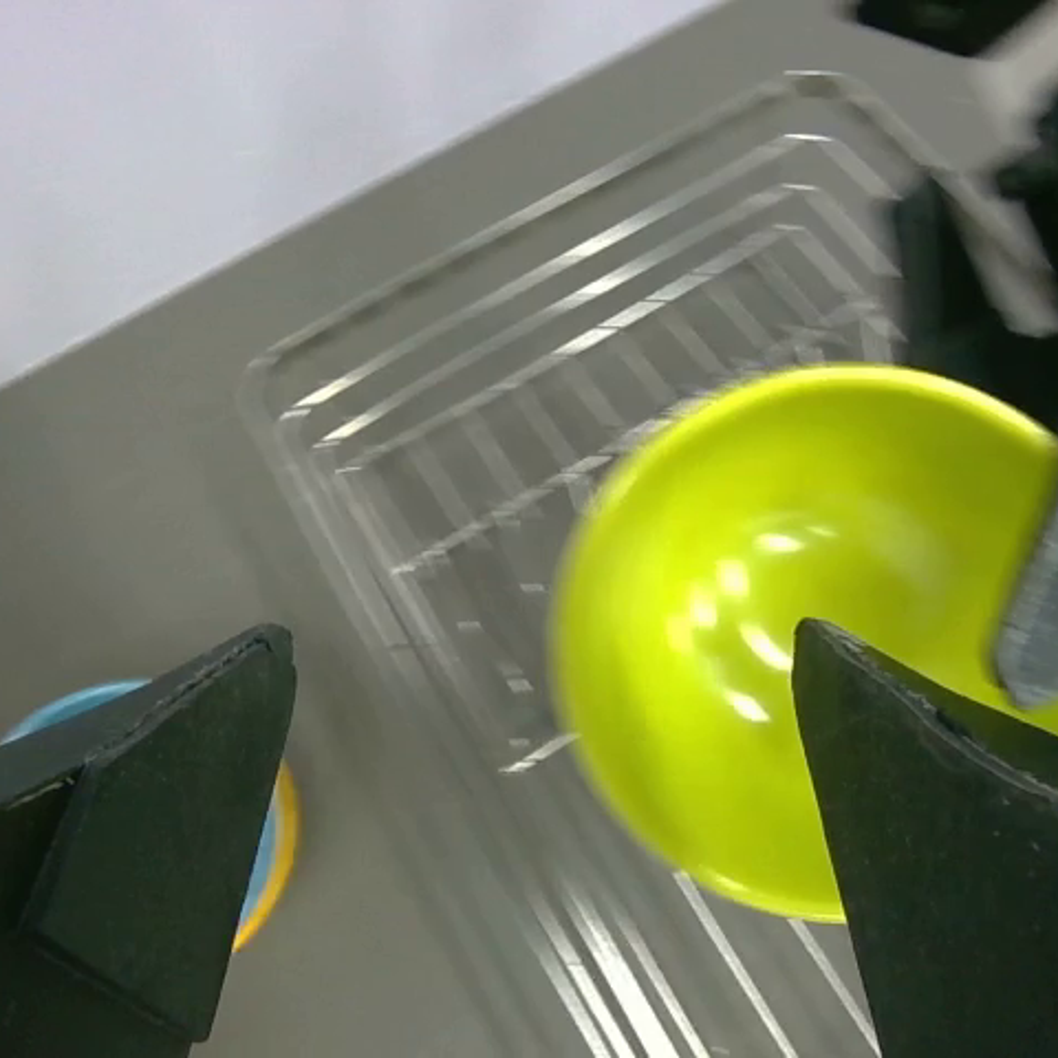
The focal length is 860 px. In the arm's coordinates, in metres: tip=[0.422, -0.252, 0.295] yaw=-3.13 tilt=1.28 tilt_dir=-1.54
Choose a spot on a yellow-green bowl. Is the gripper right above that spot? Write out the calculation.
Yellow-green bowl: at (858, 497)
Where the gripper would land: (585, 806)
Offset right in the image ~ 0.072 m
Offset up in the image ~ 0.046 m
Image right, in the arm's axes = (cos(yaw), sin(yaw)) = (cos(-3.13), sin(-3.13)) = (-1.000, -0.012)
Image up, in the arm's axes = (-sin(yaw), cos(yaw)) = (0.012, -1.000)
Move = offset right * image right + offset up * image up = 0.072 * (-1.000, -0.012) + 0.046 * (0.012, -1.000) = (-0.071, -0.047) m
New position = tip + move = (0.422, -0.252) + (-0.071, -0.047) = (0.351, -0.299) m
Length of the move = sqrt((-0.071)**2 + (-0.047)**2) = 0.085 m
Lined up (within 0.02 m)? 0.085 >= 0.02, so no
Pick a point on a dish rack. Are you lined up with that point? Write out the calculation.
Dish rack: at (441, 428)
Where the gripper would land: (585, 806)
Offset right in the image ~ -0.073 m
Offset up in the image ~ 0.193 m
Image right, in the arm's axes = (cos(yaw), sin(yaw)) = (cos(-3.13), sin(-3.13)) = (-1.000, -0.012)
Image up, in the arm's axes = (-sin(yaw), cos(yaw)) = (0.012, -1.000)
Move = offset right * image right + offset up * image up = -0.073 * (-1.000, -0.012) + 0.193 * (0.012, -1.000) = (0.075, -0.192) m
New position = tip + move = (0.422, -0.252) + (0.075, -0.192) = (0.497, -0.444) m
Length of the move = sqrt(0.075**2 + (-0.192)**2) = 0.206 m
Lined up (within 0.02 m)? 0.206 >= 0.02, so no
